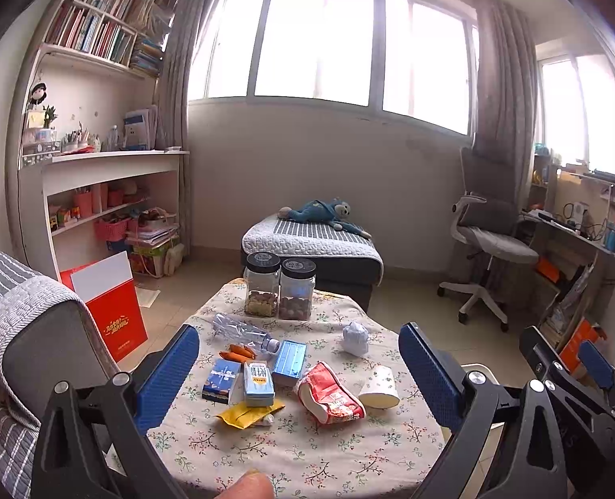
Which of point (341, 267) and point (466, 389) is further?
point (341, 267)

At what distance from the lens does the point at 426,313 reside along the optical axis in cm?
125.9

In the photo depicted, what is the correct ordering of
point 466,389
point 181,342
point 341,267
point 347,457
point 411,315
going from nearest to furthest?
point 466,389 < point 181,342 < point 347,457 < point 341,267 < point 411,315

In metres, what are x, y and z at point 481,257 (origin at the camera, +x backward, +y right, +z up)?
(-1.381, 1.182, -0.042)

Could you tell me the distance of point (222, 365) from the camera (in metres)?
0.466

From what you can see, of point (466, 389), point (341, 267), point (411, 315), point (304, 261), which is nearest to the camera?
point (466, 389)

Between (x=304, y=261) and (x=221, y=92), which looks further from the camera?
(x=221, y=92)

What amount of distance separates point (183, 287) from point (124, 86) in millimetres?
1323

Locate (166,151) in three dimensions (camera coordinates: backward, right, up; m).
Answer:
(-1.040, -0.711, 0.505)

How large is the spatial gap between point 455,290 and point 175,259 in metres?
1.803

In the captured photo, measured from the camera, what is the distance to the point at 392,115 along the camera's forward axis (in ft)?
4.353

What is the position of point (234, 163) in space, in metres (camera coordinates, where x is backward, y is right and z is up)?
(-1.436, -0.449, 0.543)

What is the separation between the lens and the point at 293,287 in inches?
25.74

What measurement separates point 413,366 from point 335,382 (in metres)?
0.401

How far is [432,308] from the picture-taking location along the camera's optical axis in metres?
1.323

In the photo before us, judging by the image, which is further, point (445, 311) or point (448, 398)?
point (445, 311)

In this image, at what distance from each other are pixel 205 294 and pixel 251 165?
0.816 metres

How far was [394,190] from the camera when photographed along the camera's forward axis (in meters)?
1.477

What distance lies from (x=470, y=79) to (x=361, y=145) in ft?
3.553

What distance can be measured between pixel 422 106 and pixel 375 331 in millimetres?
1478

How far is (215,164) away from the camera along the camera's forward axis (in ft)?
4.713

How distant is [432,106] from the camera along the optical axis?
1320 mm

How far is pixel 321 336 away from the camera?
2.084ft
